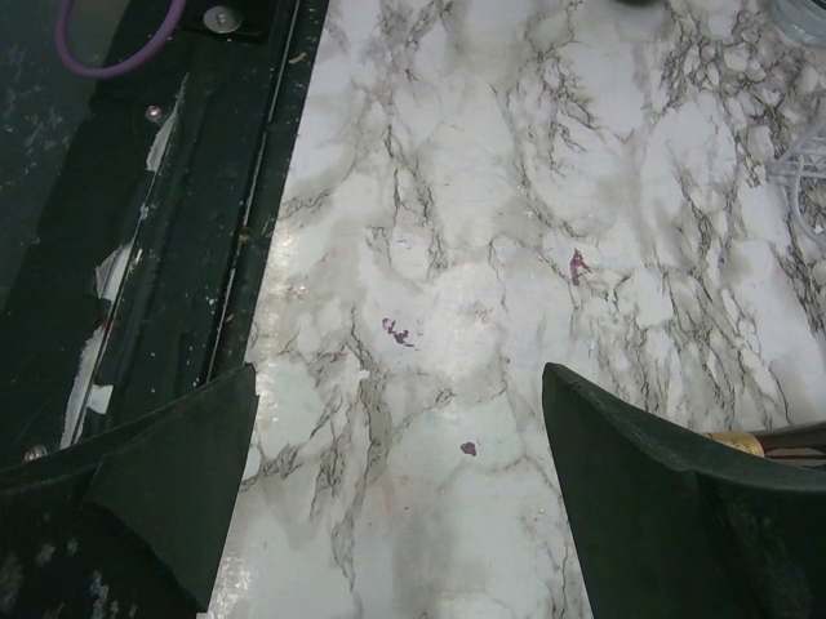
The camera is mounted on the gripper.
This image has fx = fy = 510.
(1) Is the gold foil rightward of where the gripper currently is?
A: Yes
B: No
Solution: A: Yes
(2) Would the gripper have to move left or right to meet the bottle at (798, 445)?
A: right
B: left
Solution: A: right
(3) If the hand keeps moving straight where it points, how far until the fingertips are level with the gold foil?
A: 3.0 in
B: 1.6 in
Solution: B: 1.6 in
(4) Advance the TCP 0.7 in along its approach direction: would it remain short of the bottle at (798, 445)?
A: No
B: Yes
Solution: B: Yes
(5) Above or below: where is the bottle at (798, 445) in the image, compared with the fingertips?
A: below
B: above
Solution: A: below
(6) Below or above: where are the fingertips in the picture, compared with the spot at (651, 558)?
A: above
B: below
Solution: A: above
